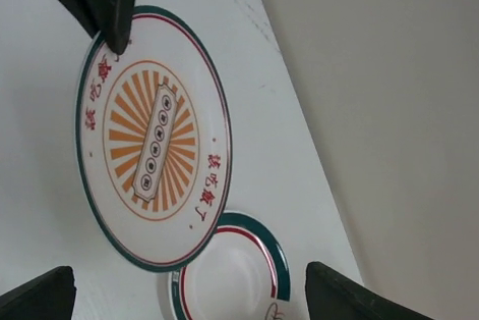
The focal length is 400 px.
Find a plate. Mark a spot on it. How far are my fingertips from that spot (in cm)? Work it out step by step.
Where the fingertips would meet: pixel (189, 273), depth ≈ 14.9 cm
Plate: pixel (153, 123), depth ≈ 27.5 cm
Ahead = object depth - fingertip depth = 27.5 - 14.9 = 12.6 cm
Right of the fingertips ≈ -2.9 cm
Down from the fingertips ≈ -8.6 cm
Total distance = sqrt(ahead^2 + right^2 + down^2) = sqrt(12.6^2 + (-2.9)^2 + (-8.6)^2) = 15.5 cm
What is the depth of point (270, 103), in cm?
57.9
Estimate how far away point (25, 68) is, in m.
0.394
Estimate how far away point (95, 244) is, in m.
0.403
